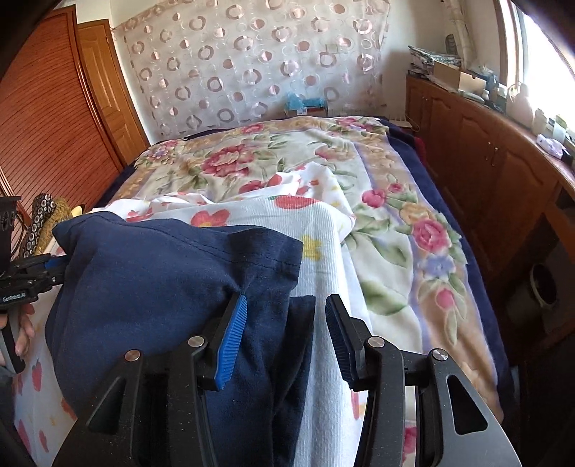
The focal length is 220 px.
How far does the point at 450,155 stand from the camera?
995mm

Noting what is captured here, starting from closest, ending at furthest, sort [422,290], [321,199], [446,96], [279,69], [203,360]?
[203,360]
[422,290]
[321,199]
[446,96]
[279,69]

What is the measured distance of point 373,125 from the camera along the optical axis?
36.61 inches

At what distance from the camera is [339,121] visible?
39.42 inches

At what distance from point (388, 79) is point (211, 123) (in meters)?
1.566

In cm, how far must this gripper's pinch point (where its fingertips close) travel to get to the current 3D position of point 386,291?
36.5

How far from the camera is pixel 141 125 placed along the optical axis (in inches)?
64.01

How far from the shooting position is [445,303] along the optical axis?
370mm

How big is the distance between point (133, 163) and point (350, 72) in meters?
1.648

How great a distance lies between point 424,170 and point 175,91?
1981 millimetres

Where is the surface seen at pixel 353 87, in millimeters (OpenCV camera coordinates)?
(525, -1240, 1364)

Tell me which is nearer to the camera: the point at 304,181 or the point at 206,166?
the point at 304,181

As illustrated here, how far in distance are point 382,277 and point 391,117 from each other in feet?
5.647

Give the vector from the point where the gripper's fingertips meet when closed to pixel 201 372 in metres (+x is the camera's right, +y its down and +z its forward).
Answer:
(-0.029, 0.005, -0.068)

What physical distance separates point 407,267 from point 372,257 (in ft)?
0.290

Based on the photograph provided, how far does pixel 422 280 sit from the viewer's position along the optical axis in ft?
1.384

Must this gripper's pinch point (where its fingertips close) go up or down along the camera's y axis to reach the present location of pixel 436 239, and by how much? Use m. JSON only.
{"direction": "up", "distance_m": 0.051}

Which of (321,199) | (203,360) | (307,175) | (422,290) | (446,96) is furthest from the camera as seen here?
(446,96)

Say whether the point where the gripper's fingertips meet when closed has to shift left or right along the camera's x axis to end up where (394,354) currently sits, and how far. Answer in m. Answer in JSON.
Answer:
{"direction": "right", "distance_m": 0.037}

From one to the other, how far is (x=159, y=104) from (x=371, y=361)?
7.573 ft

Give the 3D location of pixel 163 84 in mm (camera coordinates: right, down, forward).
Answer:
(-1085, -1424, 1353)

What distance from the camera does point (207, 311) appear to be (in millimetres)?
121

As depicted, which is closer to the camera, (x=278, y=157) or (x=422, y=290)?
(x=422, y=290)

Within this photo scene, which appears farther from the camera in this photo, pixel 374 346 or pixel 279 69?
pixel 279 69

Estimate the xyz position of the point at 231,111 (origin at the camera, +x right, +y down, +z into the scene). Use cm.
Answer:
(-46.5, -114.5, 161.4)

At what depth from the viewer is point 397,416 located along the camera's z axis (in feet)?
0.133

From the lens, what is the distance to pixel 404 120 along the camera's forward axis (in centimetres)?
150.5
